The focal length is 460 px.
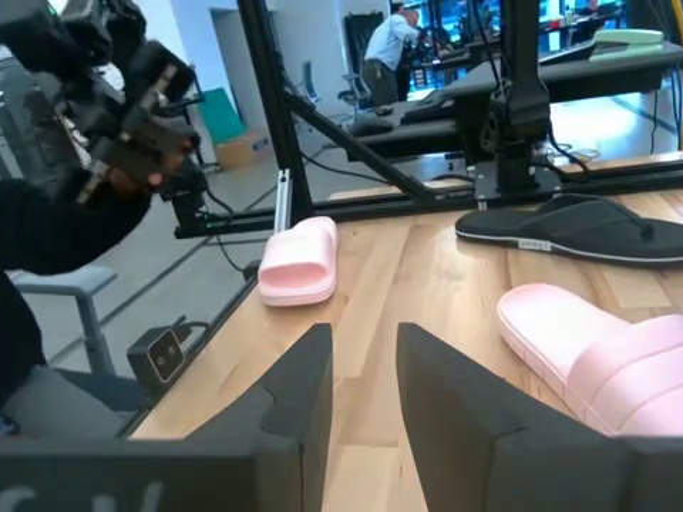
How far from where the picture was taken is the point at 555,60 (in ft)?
3.44

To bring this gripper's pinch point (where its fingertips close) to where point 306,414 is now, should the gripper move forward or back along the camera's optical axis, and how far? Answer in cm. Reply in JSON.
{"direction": "back", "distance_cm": 4.5}

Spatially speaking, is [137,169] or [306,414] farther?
[137,169]

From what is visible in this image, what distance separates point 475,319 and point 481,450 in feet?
1.39

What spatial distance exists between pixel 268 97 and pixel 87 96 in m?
0.39

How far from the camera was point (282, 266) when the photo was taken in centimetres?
55.9

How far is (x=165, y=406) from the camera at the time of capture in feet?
1.43

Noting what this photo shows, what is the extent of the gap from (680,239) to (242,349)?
1.583 feet

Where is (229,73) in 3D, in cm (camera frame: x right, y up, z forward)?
(-132.0, 215.3, 537.2)

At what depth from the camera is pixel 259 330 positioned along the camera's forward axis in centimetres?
53.2

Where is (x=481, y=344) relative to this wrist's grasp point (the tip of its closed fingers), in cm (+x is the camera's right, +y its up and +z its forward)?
(12.3, -6.4, 32.2)

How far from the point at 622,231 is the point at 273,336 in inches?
16.09

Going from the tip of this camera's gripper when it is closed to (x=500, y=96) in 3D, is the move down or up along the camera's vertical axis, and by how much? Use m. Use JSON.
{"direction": "up", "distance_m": 0.252}

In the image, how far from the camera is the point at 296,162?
79.3 centimetres

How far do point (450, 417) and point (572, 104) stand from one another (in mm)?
1073

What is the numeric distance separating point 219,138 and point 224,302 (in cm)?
497.0

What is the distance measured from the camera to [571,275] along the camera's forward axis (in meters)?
0.51

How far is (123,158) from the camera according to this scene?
1.309 ft

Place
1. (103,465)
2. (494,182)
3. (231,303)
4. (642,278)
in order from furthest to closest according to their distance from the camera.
(494,182) → (231,303) → (642,278) → (103,465)

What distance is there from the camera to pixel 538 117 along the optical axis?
0.66 m

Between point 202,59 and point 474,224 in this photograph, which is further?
point 202,59

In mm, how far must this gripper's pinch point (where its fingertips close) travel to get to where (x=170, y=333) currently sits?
414

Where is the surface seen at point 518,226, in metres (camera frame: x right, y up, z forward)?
(0.226, 0.037, 0.595)

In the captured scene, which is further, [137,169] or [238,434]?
[137,169]

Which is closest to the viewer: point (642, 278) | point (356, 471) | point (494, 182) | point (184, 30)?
point (356, 471)

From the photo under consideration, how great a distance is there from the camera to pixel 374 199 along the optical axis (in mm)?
831

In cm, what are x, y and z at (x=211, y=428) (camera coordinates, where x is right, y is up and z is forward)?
(-1.7, -2.3, 5.9)
